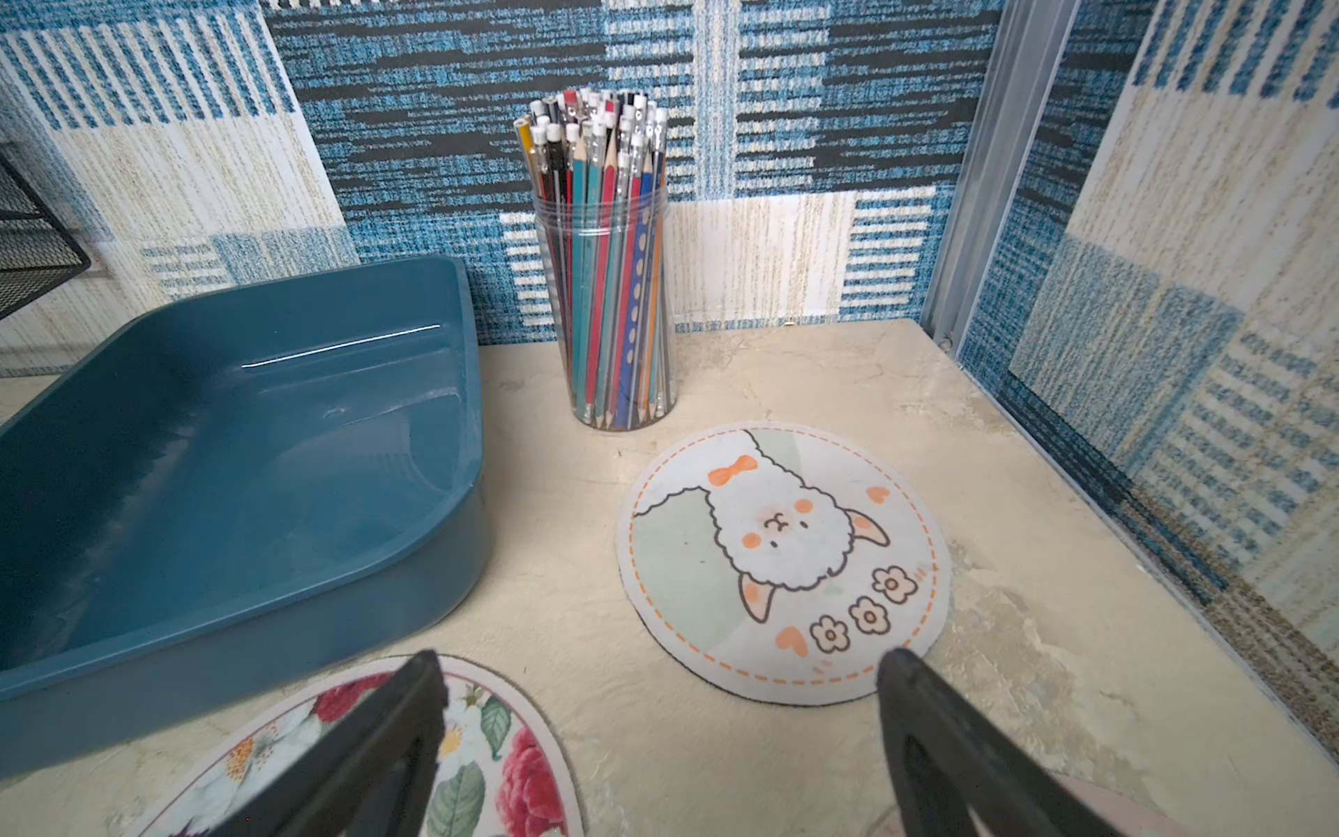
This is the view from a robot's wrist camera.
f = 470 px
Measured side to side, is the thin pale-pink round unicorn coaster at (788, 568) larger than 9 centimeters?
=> yes
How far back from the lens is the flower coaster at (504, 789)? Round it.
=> Its depth is about 18 centimeters.
